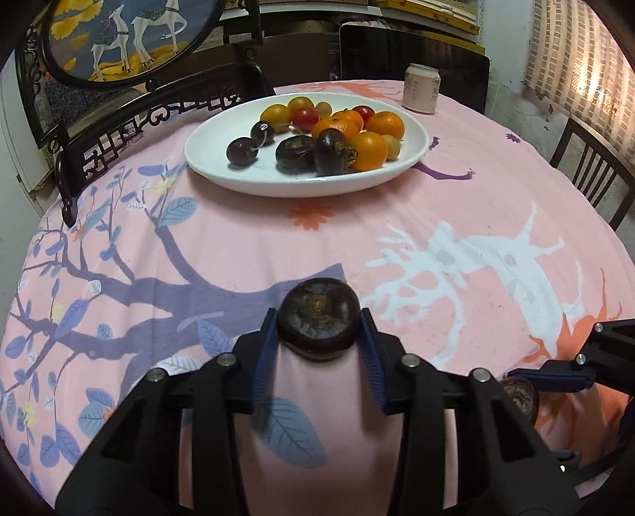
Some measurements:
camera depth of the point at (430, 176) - 21.7 cm
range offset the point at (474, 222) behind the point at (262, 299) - 4.1 cm
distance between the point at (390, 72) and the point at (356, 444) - 252.5 cm
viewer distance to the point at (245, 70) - 31.7 cm
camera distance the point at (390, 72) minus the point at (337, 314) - 165.3 cm
